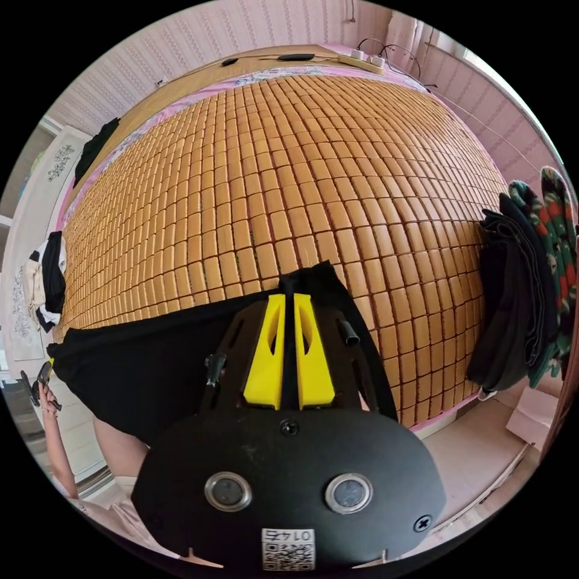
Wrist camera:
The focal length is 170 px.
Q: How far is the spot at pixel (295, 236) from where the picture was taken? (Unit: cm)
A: 18.4 cm
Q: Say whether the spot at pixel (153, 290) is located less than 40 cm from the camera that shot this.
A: Yes
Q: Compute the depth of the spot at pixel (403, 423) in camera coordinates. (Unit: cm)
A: 15.7 cm
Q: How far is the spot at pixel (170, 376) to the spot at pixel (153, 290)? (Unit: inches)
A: 5.0 in
